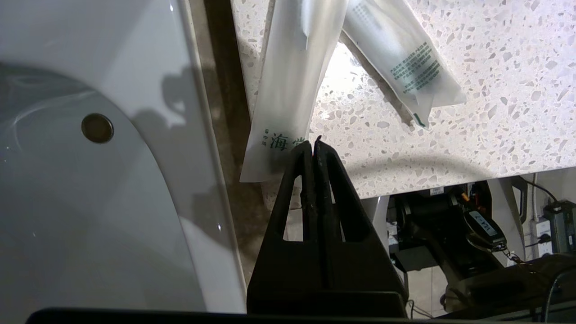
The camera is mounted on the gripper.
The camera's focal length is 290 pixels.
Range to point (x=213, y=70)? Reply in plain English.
Maybe 42.1 centimeters.
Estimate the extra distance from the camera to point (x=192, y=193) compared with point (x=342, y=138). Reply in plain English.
Looks like 26.9 centimeters.
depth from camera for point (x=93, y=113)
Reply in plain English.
Point (x=93, y=113) sits about 82.8 centimeters away.
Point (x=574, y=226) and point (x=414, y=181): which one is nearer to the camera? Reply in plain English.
Point (x=414, y=181), I think.
